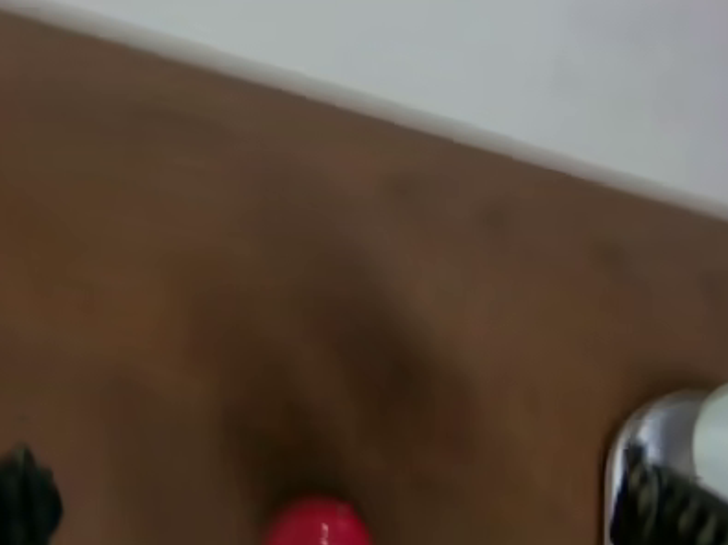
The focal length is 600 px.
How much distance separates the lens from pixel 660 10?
0.48 meters

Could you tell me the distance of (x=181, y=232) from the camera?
0.47 m

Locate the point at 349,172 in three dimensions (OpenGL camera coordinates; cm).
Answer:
(-1.4, 9.1, -54.5)

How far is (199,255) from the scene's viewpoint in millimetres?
462

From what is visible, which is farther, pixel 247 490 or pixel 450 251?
pixel 450 251

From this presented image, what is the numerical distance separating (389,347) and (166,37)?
1.324 feet

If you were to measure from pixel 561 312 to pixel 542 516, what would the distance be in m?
0.17

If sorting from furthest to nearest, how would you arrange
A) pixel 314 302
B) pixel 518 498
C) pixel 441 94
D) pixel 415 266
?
1. pixel 441 94
2. pixel 415 266
3. pixel 314 302
4. pixel 518 498

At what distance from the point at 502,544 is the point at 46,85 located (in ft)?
1.78

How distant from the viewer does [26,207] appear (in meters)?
0.46

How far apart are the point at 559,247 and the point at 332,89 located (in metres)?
0.27

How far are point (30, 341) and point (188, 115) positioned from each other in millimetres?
259

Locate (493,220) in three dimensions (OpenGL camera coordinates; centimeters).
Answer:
(11.4, 4.7, -54.0)

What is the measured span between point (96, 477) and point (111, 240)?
18.5 cm

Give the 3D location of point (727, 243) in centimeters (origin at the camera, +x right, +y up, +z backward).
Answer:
(34.1, 2.7, -57.3)

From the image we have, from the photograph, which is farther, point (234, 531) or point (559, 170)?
point (559, 170)

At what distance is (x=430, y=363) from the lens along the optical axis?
1.443 ft

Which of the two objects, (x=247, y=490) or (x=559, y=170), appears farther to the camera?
(x=559, y=170)

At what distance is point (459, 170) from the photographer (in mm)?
572

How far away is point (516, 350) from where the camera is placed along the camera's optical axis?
1.508 feet

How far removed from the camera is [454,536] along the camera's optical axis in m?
0.37

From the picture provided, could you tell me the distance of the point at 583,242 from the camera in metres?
0.54

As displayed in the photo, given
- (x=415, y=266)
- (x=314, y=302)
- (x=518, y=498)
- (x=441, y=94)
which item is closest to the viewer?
(x=518, y=498)
